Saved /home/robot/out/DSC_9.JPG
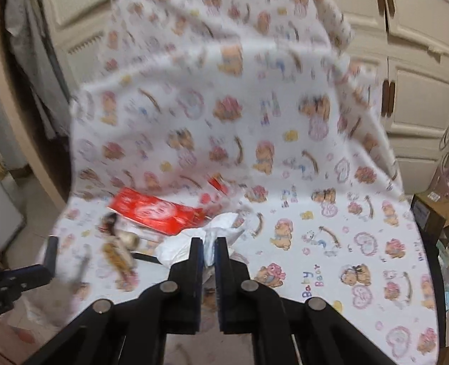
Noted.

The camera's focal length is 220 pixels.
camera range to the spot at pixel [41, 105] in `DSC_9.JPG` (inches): 21.0
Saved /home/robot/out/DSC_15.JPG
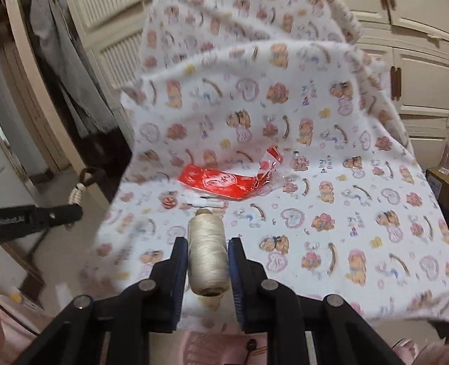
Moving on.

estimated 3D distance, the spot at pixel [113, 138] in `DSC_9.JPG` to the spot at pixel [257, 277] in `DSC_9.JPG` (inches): 9.7
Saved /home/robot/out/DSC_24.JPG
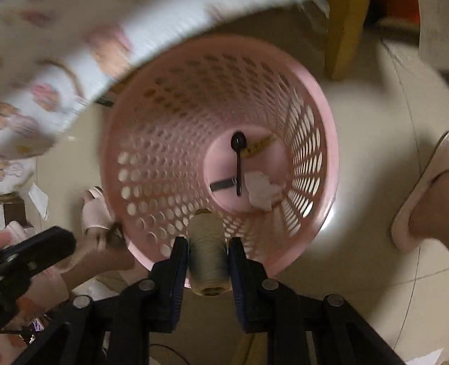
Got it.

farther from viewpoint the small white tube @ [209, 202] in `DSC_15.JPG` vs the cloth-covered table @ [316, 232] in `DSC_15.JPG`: small white tube
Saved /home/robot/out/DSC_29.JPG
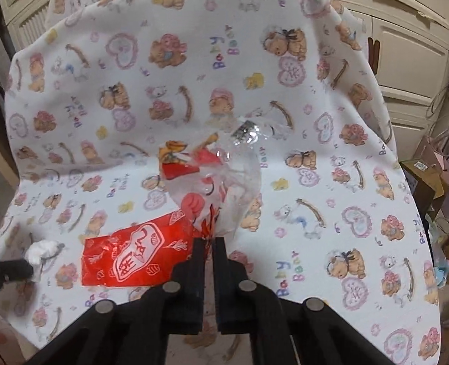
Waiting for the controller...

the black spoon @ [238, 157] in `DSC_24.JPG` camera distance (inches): 15.2
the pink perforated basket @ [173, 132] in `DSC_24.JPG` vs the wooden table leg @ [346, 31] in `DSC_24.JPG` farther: pink perforated basket
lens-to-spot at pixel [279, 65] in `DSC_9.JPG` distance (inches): 7.8
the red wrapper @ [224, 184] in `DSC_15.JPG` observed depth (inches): 13.6
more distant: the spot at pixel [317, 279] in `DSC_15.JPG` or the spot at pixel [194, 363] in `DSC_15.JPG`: spot at pixel [194, 363] in `DSC_15.JPG`
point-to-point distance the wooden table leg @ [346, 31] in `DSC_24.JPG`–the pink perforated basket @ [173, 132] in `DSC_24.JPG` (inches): 11.0
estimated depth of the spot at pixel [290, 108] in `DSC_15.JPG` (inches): 11.7
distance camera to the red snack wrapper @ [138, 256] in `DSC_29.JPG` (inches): 5.8
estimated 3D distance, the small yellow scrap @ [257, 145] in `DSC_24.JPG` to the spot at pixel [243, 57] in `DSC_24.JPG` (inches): 7.7
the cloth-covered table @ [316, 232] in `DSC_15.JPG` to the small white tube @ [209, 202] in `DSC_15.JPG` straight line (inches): 6.5
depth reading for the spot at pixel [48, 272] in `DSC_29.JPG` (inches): 6.5
